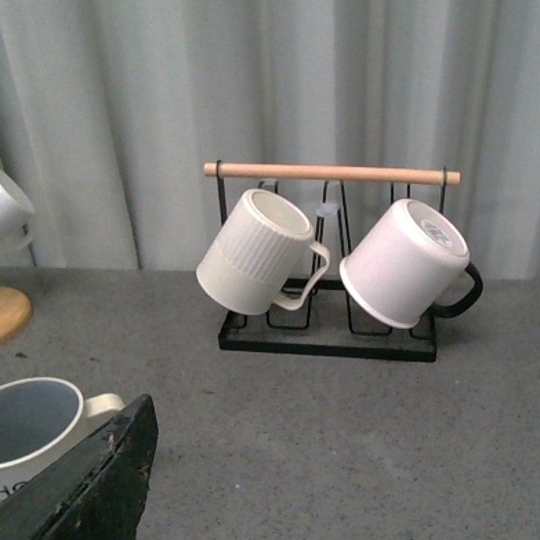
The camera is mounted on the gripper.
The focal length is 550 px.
Camera view: the cup at (8, 434) left or right of the gripper? Tell me briefly.

Easy: left.

If I'm looking through this camera, how far away is the cup at (8, 434)? Tell me briefly.

38.7 centimeters from the camera.

